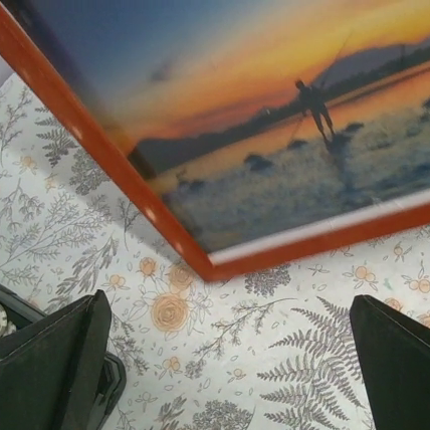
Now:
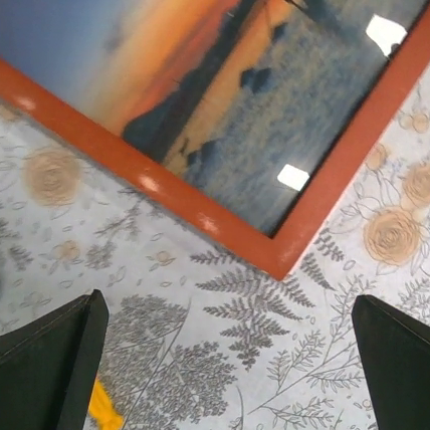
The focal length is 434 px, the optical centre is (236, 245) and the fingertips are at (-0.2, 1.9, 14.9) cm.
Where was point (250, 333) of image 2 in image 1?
out of view
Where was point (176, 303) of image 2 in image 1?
[244, 408]
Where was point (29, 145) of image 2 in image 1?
[157, 290]
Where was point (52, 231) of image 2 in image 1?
[164, 349]
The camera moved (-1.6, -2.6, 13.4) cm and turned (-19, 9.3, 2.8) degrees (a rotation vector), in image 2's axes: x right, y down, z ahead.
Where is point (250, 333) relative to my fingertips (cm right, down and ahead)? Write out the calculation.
In image 1: out of view, so can't triangulate
Depth by eye ≈ 30.4 cm
Right of the camera = (x − centre x) × depth ÷ focal length = (250 − 236) × 30.4 ÷ 434 = 1.0 cm
Down from the camera = (y − centre y) × depth ÷ focal length = (333 − 245) × 30.4 ÷ 434 = 6.2 cm
From the fingertips = (right, down, depth) − fingertips = (1.0, 6.2, 30.4) − (-0.2, 1.9, 14.9) = (1.2, 4.3, 15.5) cm
If I closed now, would that point be between the fingertips? no
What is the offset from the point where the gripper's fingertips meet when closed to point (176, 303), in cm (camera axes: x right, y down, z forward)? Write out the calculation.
In image 1: (244, 408)
Lens distortion: small
Corrected for the turn = (244, 408) rotated by (19, -9.3, -2.8) degrees = (178, 259)
Parallax in y = 259 − 303 = -44 px
Pixels from centre = 259 − 245 = 14 px
Depth = (focal length × move down − pixels from centre × move ahead) ÷ parallax = (434 × (-2.6) − 14 × 13.4) ÷ (-44) = (-1128.4 − 187.6) ÷ (-44) = -1316 ÷ (-44) = 29.9 cm
Right of the camera = (x − centre x) × depth ÷ focal length = (176 − 236) × 29.9 ÷ 434 = -4.1 cm
Down from the camera = (y − centre y) × depth ÷ focal length = (303 − 245) × 29.9 ÷ 434 = 4.0 cm
From the fingertips = (right, down, depth) − fingertips = (-4.1, 4.0, 29.9) − (-0.2, 1.9, 14.9) = (-3.9, 2.1, 15.0) cm
If I closed now, would that point be between the fingertips? no
